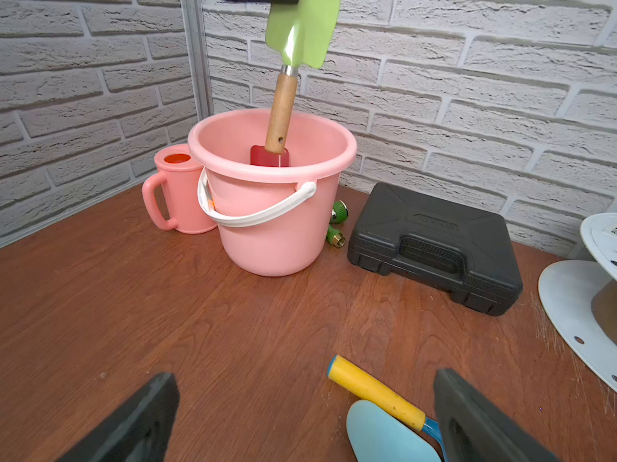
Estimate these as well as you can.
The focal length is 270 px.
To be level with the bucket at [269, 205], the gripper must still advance 24 cm.
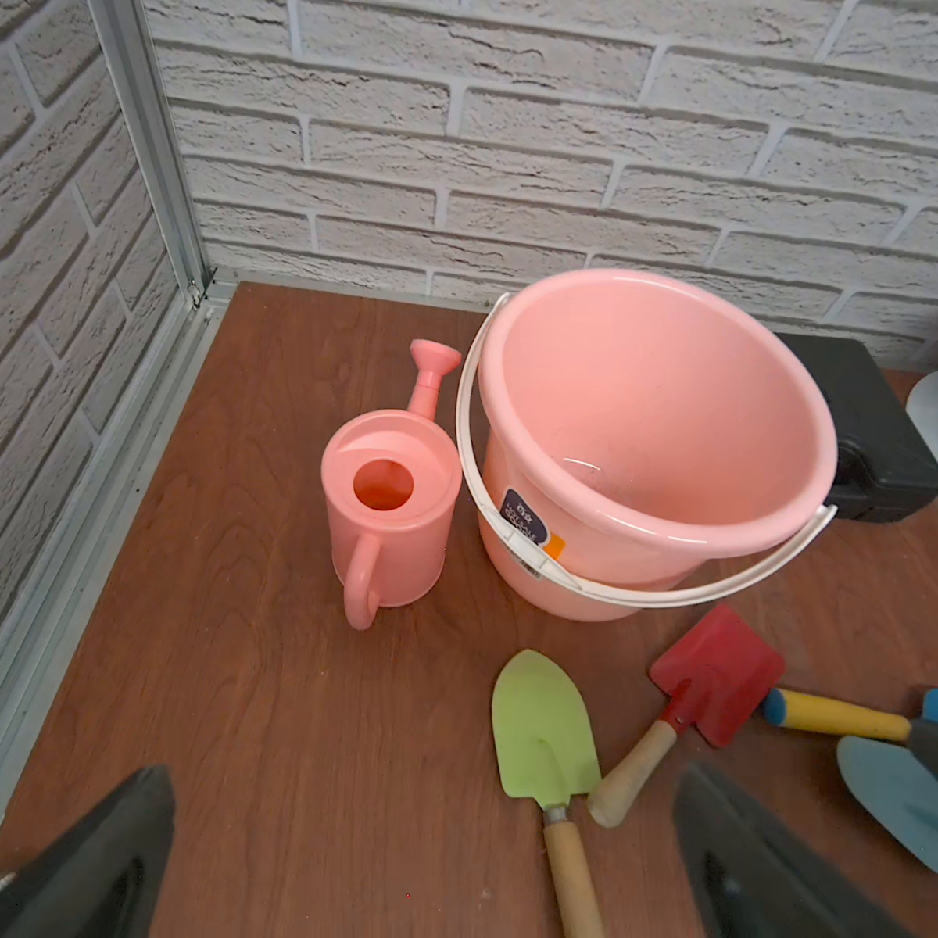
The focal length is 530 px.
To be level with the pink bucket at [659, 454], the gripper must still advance 34 cm.
